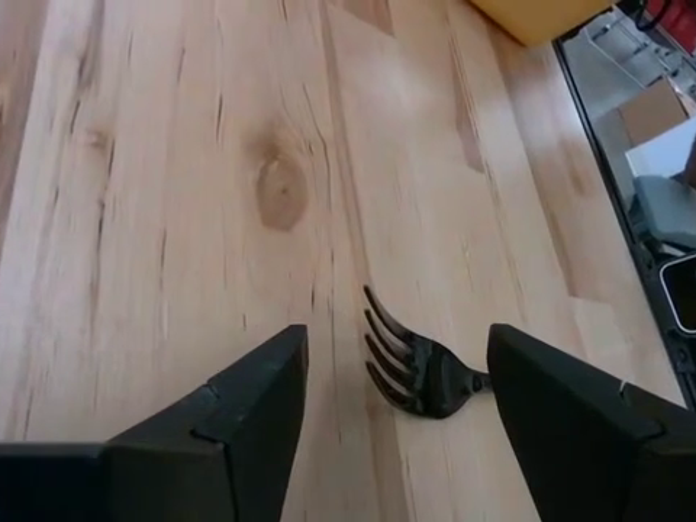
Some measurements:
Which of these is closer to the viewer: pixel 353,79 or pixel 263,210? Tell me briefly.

Closer: pixel 263,210

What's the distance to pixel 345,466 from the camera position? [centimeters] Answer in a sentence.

It's roughly 12.1 cm from the lens.

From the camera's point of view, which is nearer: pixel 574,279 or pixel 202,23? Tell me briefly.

pixel 202,23

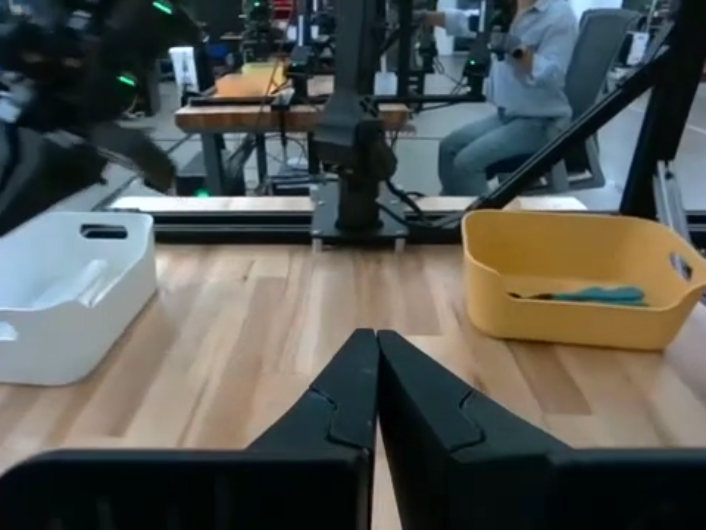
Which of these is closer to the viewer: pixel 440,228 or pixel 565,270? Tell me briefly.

Closer: pixel 565,270

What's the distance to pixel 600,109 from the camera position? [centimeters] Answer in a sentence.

It's roughly 56.9 cm from the lens.

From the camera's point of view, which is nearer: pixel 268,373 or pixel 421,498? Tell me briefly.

pixel 421,498

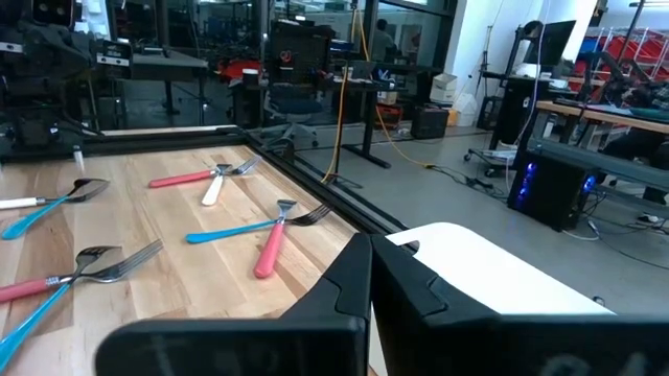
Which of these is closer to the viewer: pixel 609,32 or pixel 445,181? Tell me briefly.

Closer: pixel 445,181

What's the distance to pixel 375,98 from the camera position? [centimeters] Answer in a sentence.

It's roughly 352.6 cm from the lens.

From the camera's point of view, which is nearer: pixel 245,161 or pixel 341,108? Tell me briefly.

pixel 245,161

